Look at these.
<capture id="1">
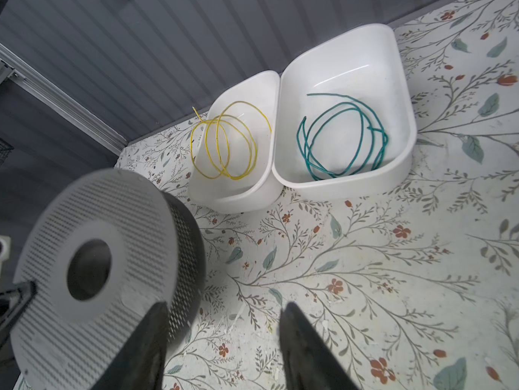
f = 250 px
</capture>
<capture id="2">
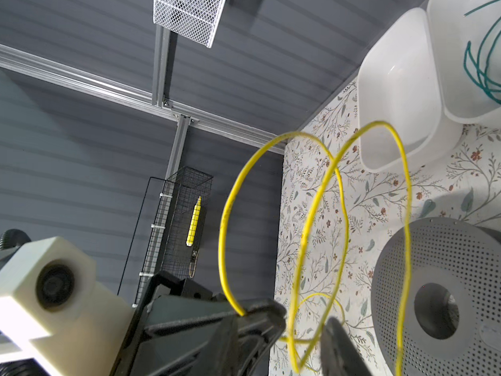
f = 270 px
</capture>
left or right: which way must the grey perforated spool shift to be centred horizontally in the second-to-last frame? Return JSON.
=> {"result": "right"}
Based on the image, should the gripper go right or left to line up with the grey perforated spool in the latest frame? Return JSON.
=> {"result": "right"}
